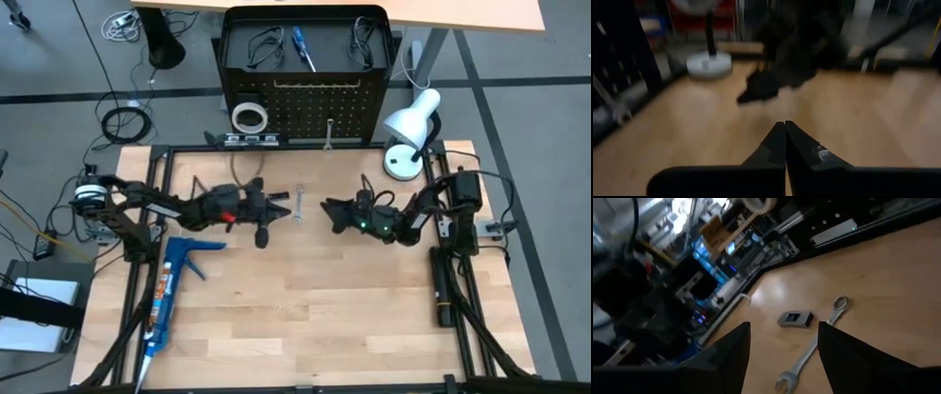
Q: lateral offset of the wrench at 813,348 from the end effector's fingertips.
A: left: 45 millimetres B: right: 45 millimetres
B: right: 45 millimetres
would 140 millimetres of forward travel leave the gripper short of the wrench at 813,348
A: Yes B: No
B: No
